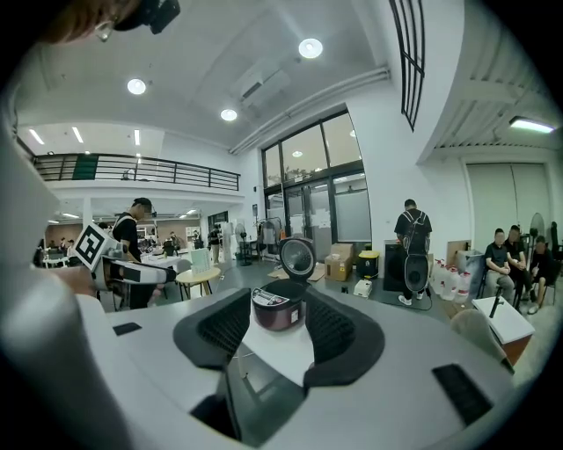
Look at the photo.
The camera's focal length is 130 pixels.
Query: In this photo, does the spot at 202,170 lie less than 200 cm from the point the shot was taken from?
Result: no
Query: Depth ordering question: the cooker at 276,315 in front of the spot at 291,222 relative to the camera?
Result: yes
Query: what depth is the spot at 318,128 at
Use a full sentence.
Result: The range from the camera to the spot at 318,128 is 355.2 cm.
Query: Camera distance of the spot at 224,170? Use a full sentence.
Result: From the viewpoint of this photo, the spot at 224,170 is 493.4 cm away.
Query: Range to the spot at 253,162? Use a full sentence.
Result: Relative to the camera, the spot at 253,162 sits at a depth of 489.2 cm.
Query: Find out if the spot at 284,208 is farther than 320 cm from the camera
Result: yes
